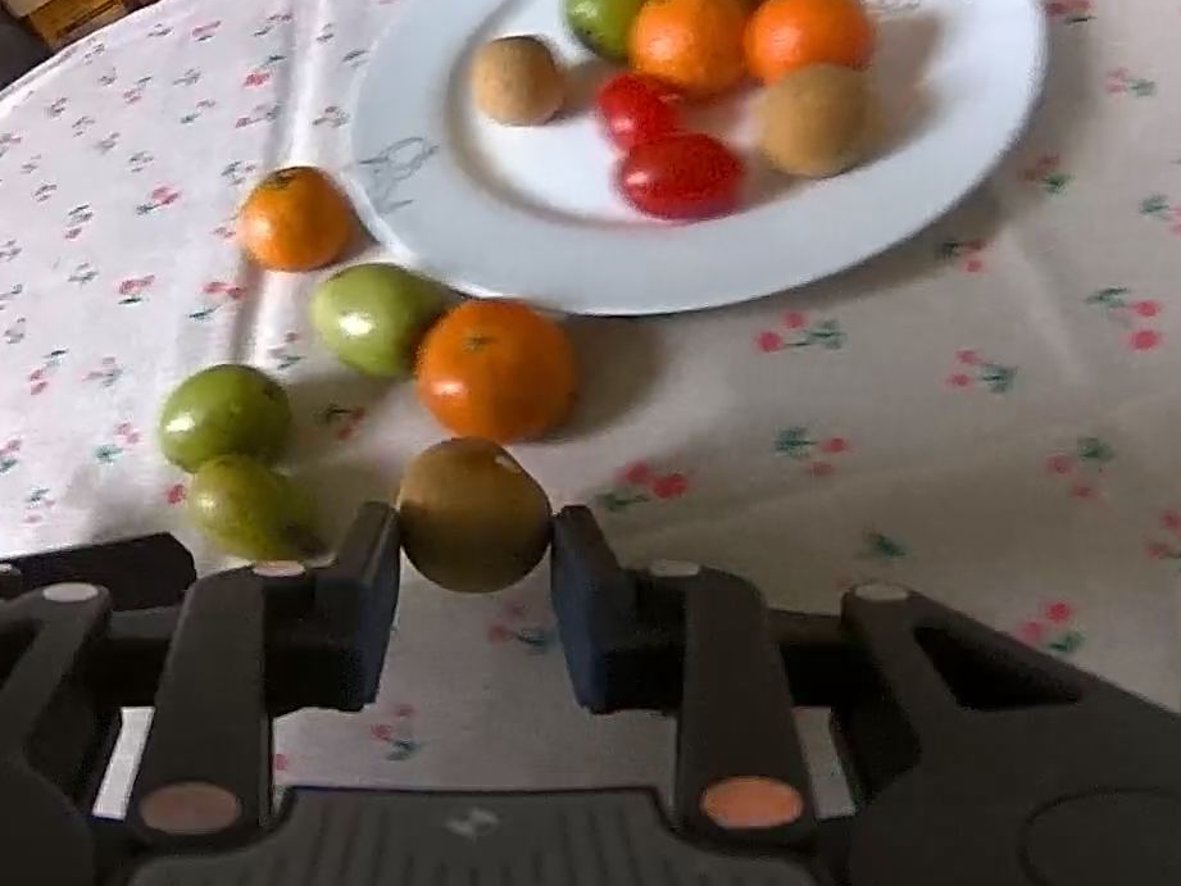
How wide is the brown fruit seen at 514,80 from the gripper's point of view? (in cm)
I'd estimate 3 centimeters.
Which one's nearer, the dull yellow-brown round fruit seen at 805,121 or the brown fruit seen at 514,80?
That's the dull yellow-brown round fruit.
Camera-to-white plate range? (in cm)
The camera is 25 centimeters from the white plate.
